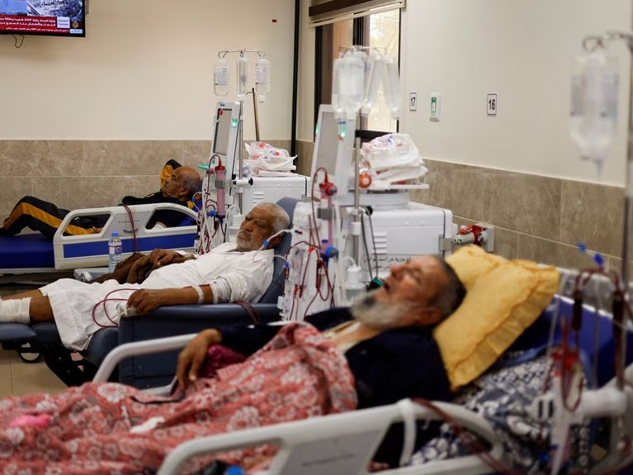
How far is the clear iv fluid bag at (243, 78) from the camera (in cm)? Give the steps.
Edge pixels: (242, 55), (243, 96)
Actual span ≈ 25.2 cm
Apparent span = √((243 - 242)² + (96 - 55)²) = 41 px
Focal length ≈ 870 px
Depth = focal length · actual span / apparent span = 870 · 25.2 / 41 = 534.7 cm
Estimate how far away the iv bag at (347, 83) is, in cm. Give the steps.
Edge pixels: (350, 49), (347, 119)
Actual span ≈ 24.0 cm
Apparent span = √((350 - 347)² + (119 - 49)²) = 70 px
Depth = focal length · actual span / apparent span = 870 · 24.0 / 70 = 298.3 cm
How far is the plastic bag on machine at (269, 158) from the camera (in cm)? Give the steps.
Edge pixels: (243, 160), (296, 157)
Actual span ≈ 28.4 cm
Apparent span = √((296 - 243)² + (160 - 157)²) = 53 px
Depth = focal length · actual span / apparent span = 870 · 28.4 / 53 = 466.2 cm
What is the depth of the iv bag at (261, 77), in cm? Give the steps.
Edge pixels: (261, 57), (261, 102)
Actual span ≈ 26.1 cm
Apparent span = 102 - 57 = 45 px
Depth = focal length · actual span / apparent span = 870 · 26.1 / 45 = 504.6 cm
